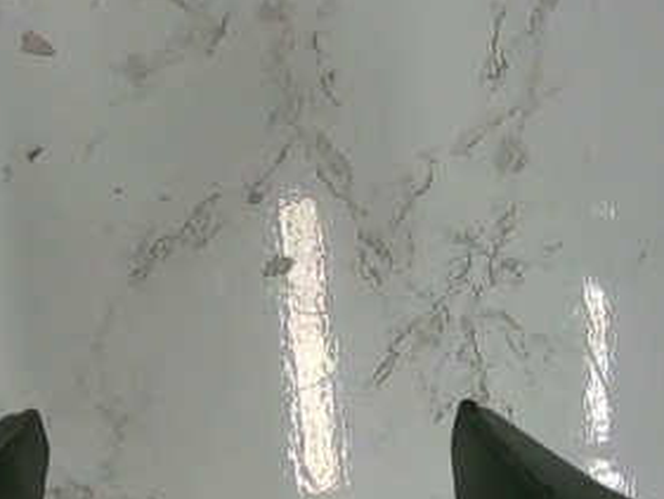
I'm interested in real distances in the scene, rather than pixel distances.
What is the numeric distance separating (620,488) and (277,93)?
0.202m

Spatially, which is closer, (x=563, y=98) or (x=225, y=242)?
(x=225, y=242)

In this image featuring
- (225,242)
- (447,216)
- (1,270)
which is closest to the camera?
(1,270)

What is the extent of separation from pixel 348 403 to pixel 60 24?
158mm

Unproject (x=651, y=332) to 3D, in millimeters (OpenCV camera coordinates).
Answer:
(121, 32, 363)

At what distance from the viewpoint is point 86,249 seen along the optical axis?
0.292 m

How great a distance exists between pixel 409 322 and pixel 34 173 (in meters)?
0.138

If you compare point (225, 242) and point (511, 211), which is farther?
point (511, 211)

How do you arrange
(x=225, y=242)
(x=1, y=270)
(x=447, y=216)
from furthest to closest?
(x=447, y=216), (x=225, y=242), (x=1, y=270)

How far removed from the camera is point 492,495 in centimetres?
12.4

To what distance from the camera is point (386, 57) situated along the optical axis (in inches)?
12.59

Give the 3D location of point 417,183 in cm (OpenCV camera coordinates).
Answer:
(2.9, -2.2, 32.7)

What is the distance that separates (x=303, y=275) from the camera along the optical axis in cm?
31.6

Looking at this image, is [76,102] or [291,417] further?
[291,417]

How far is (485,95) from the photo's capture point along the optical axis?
33.3 cm

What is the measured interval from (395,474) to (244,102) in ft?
0.464

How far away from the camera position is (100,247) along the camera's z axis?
29.3cm

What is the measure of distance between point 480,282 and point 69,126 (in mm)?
153

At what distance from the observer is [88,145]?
0.290m

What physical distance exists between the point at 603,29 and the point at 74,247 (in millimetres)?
202

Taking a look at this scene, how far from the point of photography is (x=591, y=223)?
350 mm

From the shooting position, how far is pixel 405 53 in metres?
0.322

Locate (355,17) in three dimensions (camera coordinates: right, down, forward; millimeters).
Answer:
(7, -76, 315)
